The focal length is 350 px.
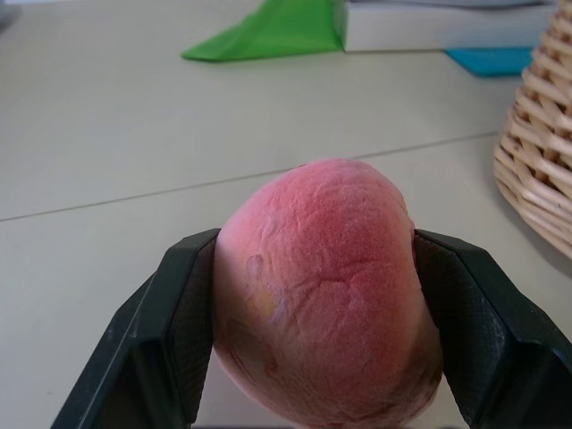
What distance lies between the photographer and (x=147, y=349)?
6.0 centimetres

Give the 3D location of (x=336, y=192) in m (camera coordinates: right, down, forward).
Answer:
(0.012, -0.006, 0.081)

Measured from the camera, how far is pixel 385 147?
0.690 ft

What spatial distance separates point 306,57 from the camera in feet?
1.019

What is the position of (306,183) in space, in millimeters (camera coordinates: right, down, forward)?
(5, -8, 84)

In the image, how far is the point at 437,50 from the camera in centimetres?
31.2

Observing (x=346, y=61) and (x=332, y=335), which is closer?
(x=332, y=335)

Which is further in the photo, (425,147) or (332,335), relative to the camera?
(425,147)

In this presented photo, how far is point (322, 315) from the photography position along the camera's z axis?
0.069 m

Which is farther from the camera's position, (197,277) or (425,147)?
(425,147)

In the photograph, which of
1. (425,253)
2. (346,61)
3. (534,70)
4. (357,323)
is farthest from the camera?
(346,61)

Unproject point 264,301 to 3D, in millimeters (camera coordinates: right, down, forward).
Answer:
(-4, 17, 72)

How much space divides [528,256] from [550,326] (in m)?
0.108

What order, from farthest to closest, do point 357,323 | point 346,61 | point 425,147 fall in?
1. point 346,61
2. point 425,147
3. point 357,323

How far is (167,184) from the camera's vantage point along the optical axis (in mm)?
190

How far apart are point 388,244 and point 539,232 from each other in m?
0.115

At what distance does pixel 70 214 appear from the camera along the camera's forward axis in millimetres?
175

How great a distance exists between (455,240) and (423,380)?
0.034 m

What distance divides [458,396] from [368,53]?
1.016 feet

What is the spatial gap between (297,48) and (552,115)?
0.224 metres

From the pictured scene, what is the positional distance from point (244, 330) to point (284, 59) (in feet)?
0.938

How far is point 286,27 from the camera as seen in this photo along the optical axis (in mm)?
305

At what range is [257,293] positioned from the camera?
2.89 inches
